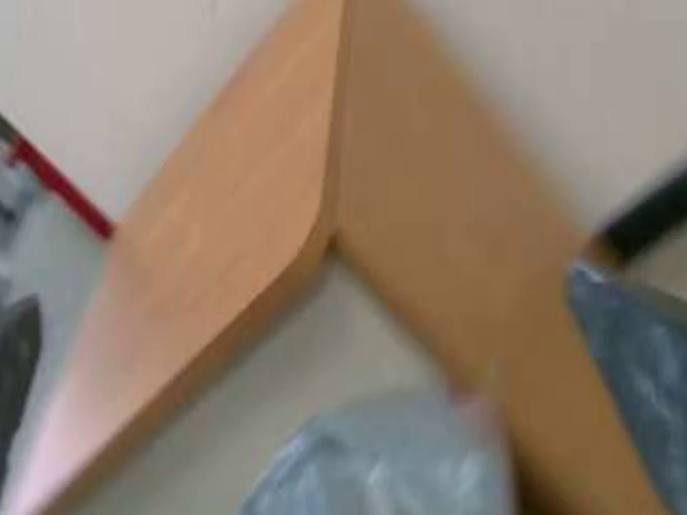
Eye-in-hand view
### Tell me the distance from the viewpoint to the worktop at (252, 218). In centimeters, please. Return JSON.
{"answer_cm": 44.7}

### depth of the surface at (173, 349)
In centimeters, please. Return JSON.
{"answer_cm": 44.4}

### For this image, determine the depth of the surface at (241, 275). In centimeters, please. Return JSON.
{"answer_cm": 41.5}

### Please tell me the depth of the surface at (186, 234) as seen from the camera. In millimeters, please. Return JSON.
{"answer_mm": 560}

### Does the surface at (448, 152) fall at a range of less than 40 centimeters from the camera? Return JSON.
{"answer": false}

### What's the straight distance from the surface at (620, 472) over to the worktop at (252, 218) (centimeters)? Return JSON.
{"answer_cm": 31.1}

